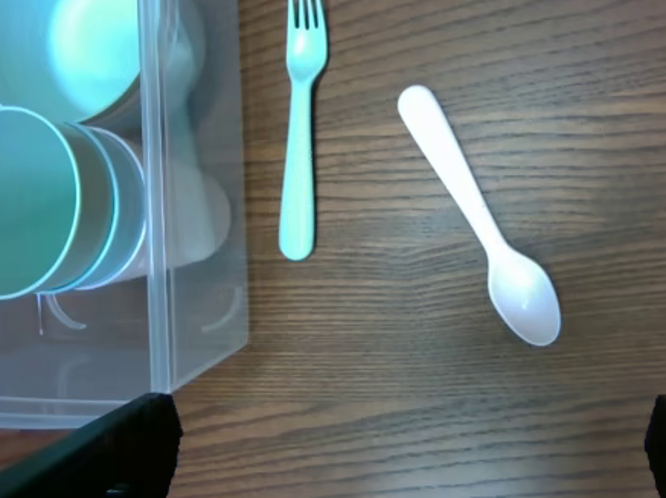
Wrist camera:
Q: From where this photo was taken, how far away is the white spoon located at (479, 212)?
(A) 43.3 cm
(B) 27.2 cm
(C) 68.9 cm
A: B
Q: Exercise: find the lateral displacement from the fingertips to the white spoon located at (479, 212).
(A) right 3.9 cm
(B) left 3.9 cm
A: A
